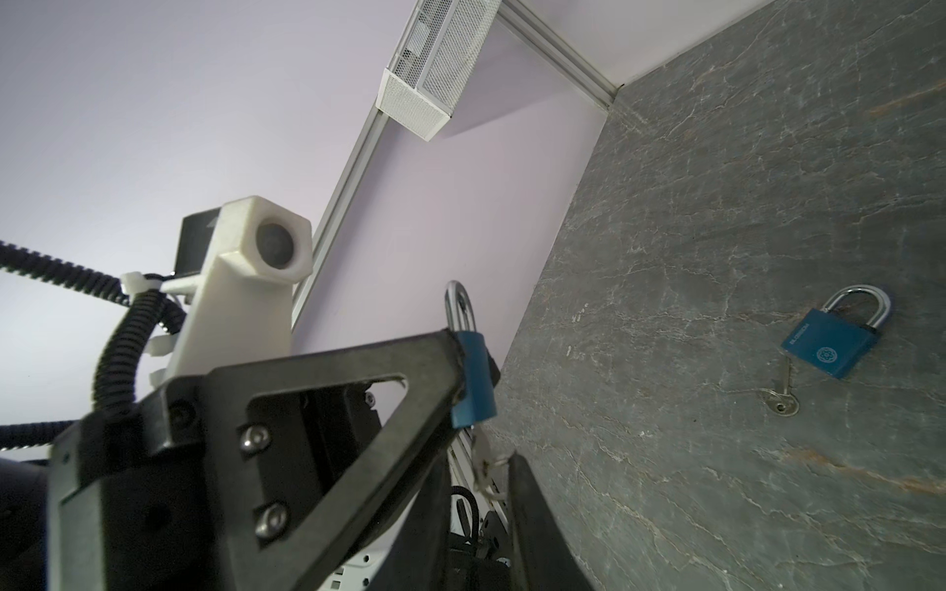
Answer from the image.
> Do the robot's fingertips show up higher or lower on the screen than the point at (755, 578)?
higher
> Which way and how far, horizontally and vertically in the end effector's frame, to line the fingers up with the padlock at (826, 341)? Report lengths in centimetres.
24.8 right, then 5.2 down
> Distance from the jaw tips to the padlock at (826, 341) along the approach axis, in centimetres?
12.8
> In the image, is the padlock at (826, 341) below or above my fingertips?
above
